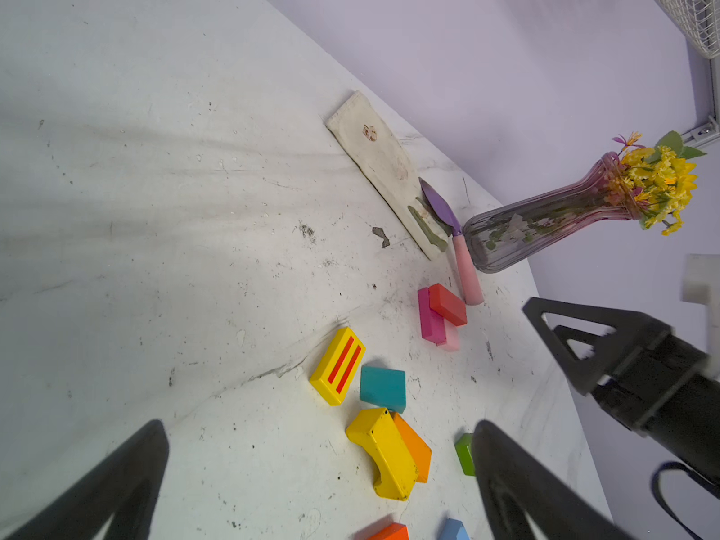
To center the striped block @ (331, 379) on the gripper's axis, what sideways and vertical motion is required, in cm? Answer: Right by 1.0 centimetres, then down by 9.9 centimetres
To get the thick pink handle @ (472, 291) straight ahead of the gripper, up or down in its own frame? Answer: Down
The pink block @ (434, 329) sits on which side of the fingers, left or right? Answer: Right
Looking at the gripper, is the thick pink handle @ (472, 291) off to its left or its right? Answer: Right
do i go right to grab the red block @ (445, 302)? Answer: Yes
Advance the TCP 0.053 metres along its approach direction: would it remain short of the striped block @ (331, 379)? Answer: Yes
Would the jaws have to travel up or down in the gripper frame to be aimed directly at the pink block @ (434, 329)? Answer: Down
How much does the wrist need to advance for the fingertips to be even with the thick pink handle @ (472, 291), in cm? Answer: 33.1 centimetres
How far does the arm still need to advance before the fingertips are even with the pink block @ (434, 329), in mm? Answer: 232 millimetres
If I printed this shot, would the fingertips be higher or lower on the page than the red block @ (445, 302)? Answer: Lower
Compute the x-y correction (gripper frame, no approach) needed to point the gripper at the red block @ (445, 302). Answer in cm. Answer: Right by 15.5 centimetres, then down by 11.8 centimetres
